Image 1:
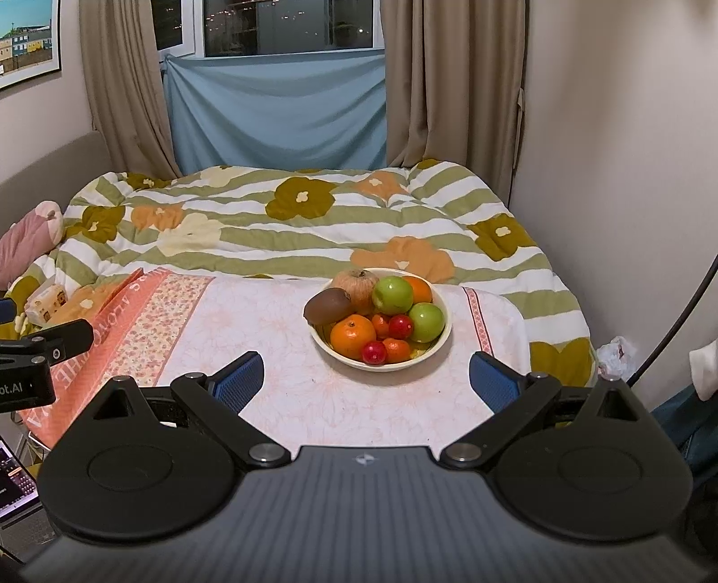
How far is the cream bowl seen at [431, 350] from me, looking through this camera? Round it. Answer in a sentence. Looking through the camera, the cream bowl seen at [431, 350] is about 0.40m away.
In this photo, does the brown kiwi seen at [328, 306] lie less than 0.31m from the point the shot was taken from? No
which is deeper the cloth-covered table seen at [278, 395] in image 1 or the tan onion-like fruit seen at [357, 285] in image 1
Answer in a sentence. Seen from the camera, of the cloth-covered table seen at [278, 395] in image 1 and the tan onion-like fruit seen at [357, 285] in image 1 the further one is the tan onion-like fruit.
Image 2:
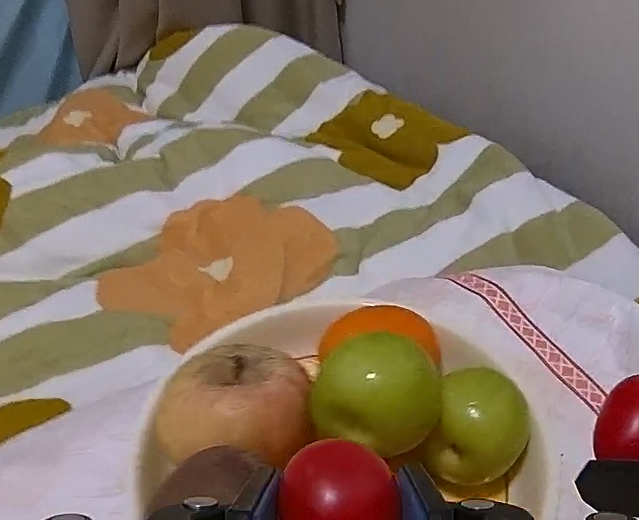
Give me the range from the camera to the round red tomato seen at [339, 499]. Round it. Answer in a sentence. From the look of it, the round red tomato seen at [339, 499] is 0.13m from the camera.
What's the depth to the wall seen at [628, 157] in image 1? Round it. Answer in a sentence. The wall seen at [628, 157] in image 1 appears at a camera distance of 0.68m.
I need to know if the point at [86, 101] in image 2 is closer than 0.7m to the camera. No
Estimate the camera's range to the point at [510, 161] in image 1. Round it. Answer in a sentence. The point at [510, 161] in image 1 is at a depth of 1.39m.
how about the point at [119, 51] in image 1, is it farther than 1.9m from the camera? No
